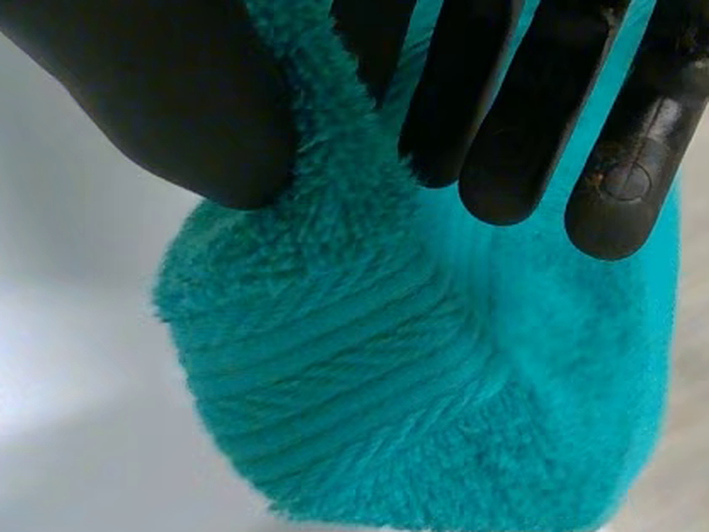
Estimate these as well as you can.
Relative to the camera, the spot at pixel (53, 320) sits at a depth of 0.29 m.
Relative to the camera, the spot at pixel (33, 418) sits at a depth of 0.25 m.
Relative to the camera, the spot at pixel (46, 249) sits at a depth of 0.31 m.
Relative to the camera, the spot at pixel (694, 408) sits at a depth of 0.56 m.
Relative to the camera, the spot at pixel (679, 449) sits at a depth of 0.57 m.
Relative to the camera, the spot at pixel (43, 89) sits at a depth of 0.40 m.
